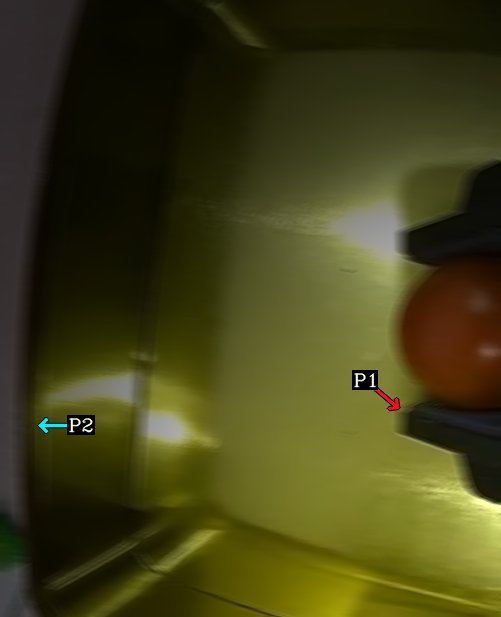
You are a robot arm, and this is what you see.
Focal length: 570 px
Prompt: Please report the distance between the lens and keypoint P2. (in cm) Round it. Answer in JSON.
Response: {"value_cm": 12}

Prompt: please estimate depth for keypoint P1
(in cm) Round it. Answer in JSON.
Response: {"value_cm": 13}

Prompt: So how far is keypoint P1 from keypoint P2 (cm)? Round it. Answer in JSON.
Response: {"value_cm": 8}

